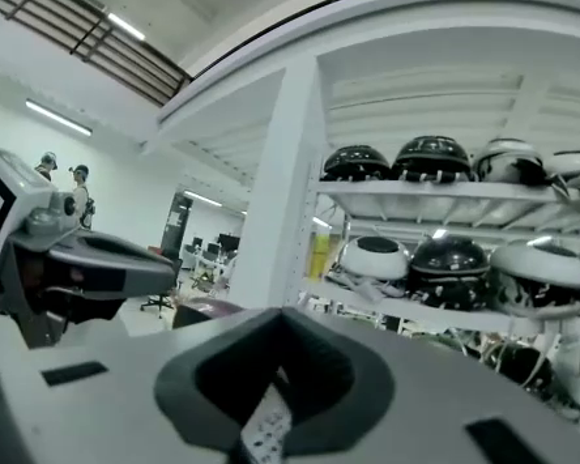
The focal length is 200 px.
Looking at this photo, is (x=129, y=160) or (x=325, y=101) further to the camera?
(x=129, y=160)

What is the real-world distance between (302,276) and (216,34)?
16.125 ft

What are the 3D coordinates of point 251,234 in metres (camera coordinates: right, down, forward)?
(-0.165, 0.013, 0.837)

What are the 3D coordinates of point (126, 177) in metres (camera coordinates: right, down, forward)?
(-3.150, -0.977, 3.000)

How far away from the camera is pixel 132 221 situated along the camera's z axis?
325.6cm

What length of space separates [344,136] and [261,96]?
115.0 centimetres

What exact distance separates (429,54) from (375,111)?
35.23 inches

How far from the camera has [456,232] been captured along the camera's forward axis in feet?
3.274

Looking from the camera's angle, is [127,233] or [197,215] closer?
[127,233]

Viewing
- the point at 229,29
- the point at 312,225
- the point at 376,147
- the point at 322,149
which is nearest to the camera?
the point at 312,225

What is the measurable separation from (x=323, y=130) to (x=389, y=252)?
0.716m

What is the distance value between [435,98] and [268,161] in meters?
1.536

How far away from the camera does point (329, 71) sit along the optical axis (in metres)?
0.972

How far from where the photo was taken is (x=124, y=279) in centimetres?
12.2

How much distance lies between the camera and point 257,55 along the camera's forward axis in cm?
116.0

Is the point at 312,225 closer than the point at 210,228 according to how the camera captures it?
Yes

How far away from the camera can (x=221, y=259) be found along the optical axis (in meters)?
5.508

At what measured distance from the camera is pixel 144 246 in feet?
11.581

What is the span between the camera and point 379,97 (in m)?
1.368

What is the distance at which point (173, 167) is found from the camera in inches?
147.73

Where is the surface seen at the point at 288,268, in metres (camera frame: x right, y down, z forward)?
(-0.008, 0.154, 0.825)

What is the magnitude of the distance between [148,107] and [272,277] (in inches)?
121.90

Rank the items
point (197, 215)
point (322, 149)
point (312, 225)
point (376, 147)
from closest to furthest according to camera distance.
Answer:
point (312, 225), point (322, 149), point (376, 147), point (197, 215)
